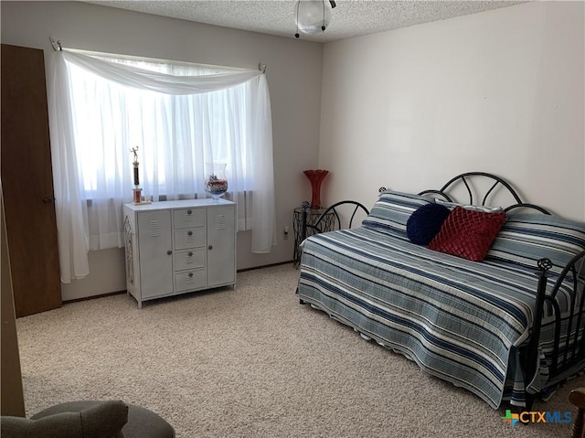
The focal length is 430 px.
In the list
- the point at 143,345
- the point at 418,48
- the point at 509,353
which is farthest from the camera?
the point at 418,48

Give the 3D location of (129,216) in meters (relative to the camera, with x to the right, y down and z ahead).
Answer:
(-1.35, -0.02, 3.57)

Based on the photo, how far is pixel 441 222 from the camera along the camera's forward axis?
3371mm

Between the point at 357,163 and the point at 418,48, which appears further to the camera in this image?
the point at 357,163

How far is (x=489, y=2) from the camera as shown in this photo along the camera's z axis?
307cm

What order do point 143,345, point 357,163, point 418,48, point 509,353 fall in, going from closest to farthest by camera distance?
point 509,353 < point 143,345 < point 418,48 < point 357,163

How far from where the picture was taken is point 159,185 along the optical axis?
13.0 ft

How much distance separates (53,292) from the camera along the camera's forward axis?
348 cm

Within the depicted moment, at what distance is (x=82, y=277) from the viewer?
360 centimetres

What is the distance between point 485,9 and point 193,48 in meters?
2.45

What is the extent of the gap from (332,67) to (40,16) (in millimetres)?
2727

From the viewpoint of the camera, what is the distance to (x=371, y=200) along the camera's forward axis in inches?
173

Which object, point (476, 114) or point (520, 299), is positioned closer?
point (520, 299)

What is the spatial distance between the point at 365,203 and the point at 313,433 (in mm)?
2713

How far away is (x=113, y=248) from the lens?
12.5ft

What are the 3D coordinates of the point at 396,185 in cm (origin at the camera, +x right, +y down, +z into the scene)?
(99, -32, 413)

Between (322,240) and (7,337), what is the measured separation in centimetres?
228

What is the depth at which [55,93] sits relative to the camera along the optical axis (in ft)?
10.8

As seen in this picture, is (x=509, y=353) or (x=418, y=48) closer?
(x=509, y=353)

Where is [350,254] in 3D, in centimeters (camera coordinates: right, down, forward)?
(44, 27, 326)

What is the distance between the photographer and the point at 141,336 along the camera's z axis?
122 inches

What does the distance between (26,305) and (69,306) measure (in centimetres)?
32

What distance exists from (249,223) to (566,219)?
2.81 meters
